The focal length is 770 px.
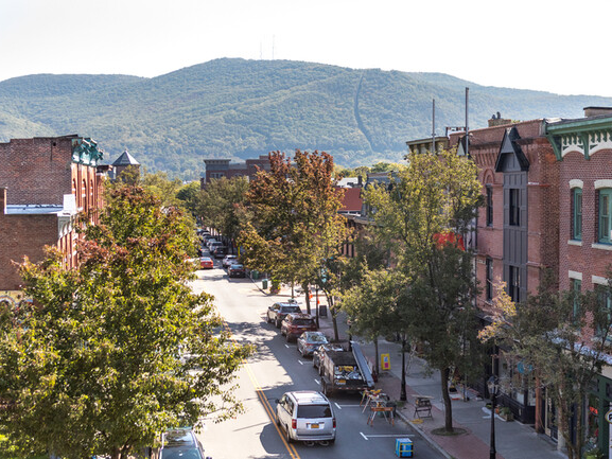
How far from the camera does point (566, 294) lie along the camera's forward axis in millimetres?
19495

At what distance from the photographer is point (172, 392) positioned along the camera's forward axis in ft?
56.2

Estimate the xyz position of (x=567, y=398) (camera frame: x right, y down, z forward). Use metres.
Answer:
(6.26, 4.03, 18.40)

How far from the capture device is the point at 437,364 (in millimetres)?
27549

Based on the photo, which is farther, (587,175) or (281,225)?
(281,225)

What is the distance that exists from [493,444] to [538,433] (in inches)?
191

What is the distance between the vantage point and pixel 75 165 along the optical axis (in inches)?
1636

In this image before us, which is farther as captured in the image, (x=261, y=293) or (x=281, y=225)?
(x=261, y=293)

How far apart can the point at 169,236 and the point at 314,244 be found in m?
28.5

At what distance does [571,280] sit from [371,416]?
985 centimetres

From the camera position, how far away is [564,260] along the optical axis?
27107mm

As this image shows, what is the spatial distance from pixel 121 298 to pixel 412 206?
49.0 feet

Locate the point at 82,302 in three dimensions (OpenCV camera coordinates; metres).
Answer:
(-4.93, 1.61, 16.83)

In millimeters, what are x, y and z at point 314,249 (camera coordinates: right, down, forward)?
(536, 1276, 48511)

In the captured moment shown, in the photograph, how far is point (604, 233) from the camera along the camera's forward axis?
24.8 m

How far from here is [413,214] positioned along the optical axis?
95.8ft

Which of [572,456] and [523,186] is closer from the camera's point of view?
[572,456]

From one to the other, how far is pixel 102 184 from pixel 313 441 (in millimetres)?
39543

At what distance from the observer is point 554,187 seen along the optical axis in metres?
28.7

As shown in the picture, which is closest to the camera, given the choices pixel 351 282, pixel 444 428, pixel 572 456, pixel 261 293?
pixel 572 456

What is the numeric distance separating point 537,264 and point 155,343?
17172 mm

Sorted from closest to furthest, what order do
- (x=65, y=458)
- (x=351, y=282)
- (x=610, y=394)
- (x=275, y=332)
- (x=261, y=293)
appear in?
(x=65, y=458), (x=610, y=394), (x=351, y=282), (x=275, y=332), (x=261, y=293)

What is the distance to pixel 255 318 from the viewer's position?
5774 centimetres
